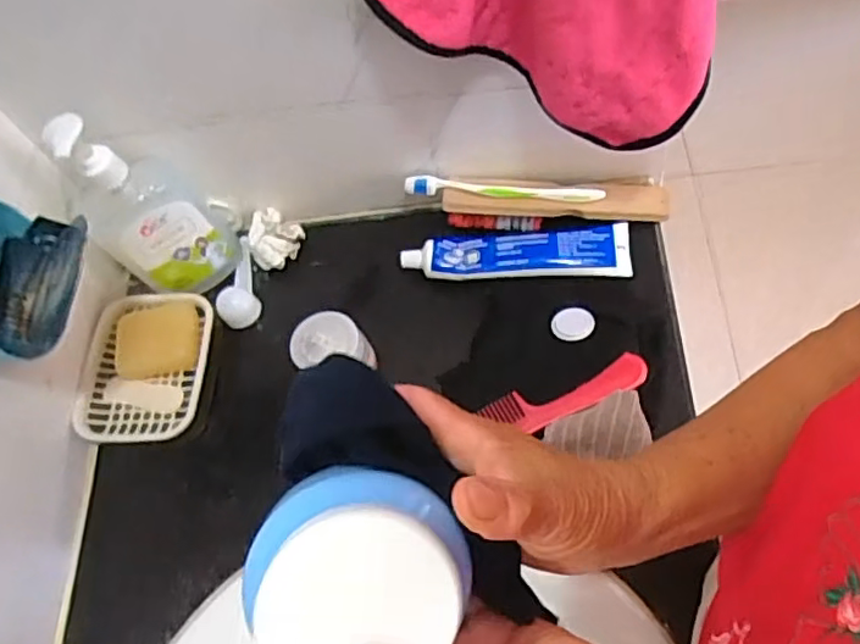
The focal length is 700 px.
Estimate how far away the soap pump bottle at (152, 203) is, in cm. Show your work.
Edge pixels: (41, 131), (231, 273)
Physical size ≈ 20.0 cm
Size in the image = √((231 - 41)² + (273 - 131)²) = 237 px
Distance from the camera = focal length × physical size / size in the image = 700 × 20.0 / 237 = 59.1 cm
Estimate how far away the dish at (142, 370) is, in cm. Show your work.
Edge pixels: (141, 294), (141, 444)
Physical size ≈ 13.1 cm
Size in the image = 444 - 294 = 150 px
Distance from the camera = focal length × physical size / size in the image = 700 × 13.1 / 150 = 61.1 cm
